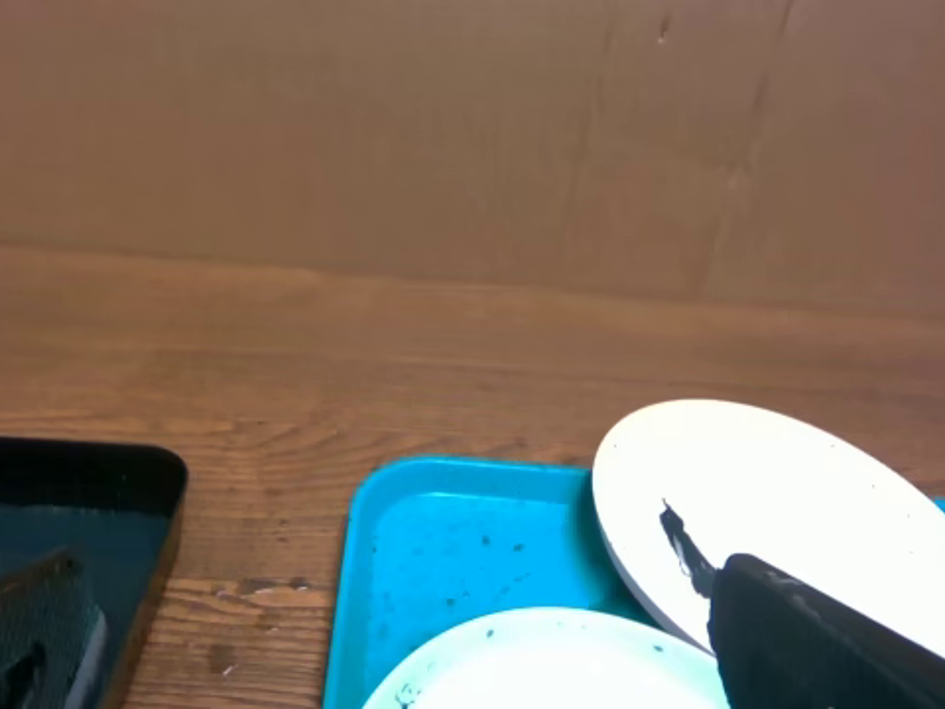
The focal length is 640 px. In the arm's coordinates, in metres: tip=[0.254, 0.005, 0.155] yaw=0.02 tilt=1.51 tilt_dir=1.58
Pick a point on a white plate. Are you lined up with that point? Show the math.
White plate: pixel (782, 495)
Going straight down, the gripper lands: below the picture
Gap right in the picture ≈ 0.229 m
Gap up in the picture ≈ 0.204 m
Picture right, in the arm's axes = (cos(yaw), sin(yaw)) = (cos(0.02), sin(0.02)) = (1.000, 0.020)
Picture up, in the arm's axes = (-sin(yaw), cos(yaw)) = (-0.020, 1.000)
Move = gap right · picture right + gap up · picture up = 0.229 · (1.000, 0.020) + 0.204 · (-0.020, 1.000) = (0.225, 0.209) m
Target = tip + move = (0.254, 0.005) + (0.225, 0.209) = (0.479, 0.214) m
Length of the move = √(0.225² + 0.209²) = 0.307 m
Lined up (within 0.02 m)? 0.307 ≥ 0.02, so no
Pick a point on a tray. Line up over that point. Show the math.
Tray: pixel (475, 542)
Going straight down, the gripper lands: below the picture
Gap right in the picture ≈ 0.054 m
Gap up in the picture ≈ 0.169 m
Picture right, in the arm's axes = (cos(yaw), sin(yaw)) = (cos(0.02), sin(0.02)) = (1.000, 0.020)
Picture up, in the arm's axes = (-sin(yaw), cos(yaw)) = (-0.020, 1.000)
Move = gap right · picture right + gap up · picture up = 0.054 · (1.000, 0.020) + 0.169 · (-0.020, 1.000) = (0.051, 0.170) m
Target = tip + move = (0.254, 0.005) + (0.051, 0.170) = (0.305, 0.175) m
Length of the move = √(0.051² + 0.170²) = 0.177 m
Lined up to begin with (within 0.02 m)? 0.177 ≥ 0.02, so no
